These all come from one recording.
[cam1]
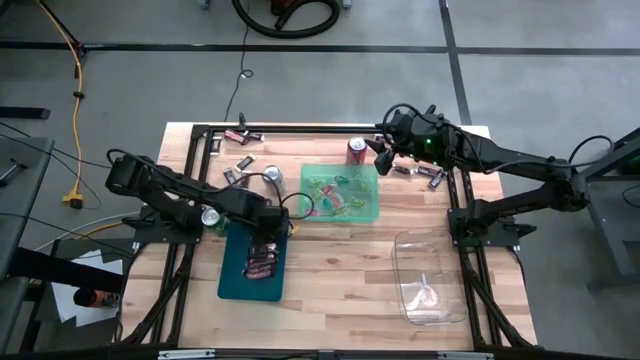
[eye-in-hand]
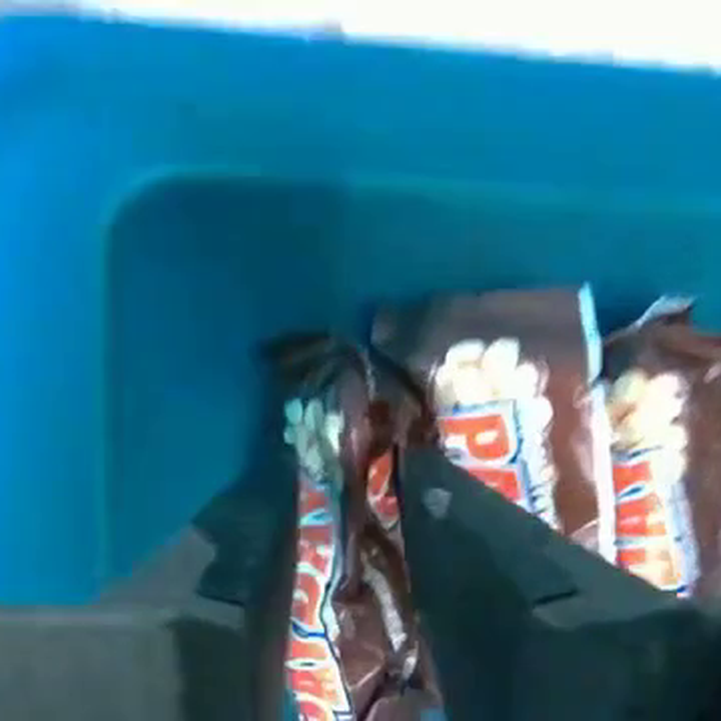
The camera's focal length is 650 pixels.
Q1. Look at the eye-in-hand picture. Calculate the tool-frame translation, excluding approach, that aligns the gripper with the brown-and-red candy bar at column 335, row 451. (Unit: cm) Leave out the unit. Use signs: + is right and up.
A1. [-0.3, 0.3]

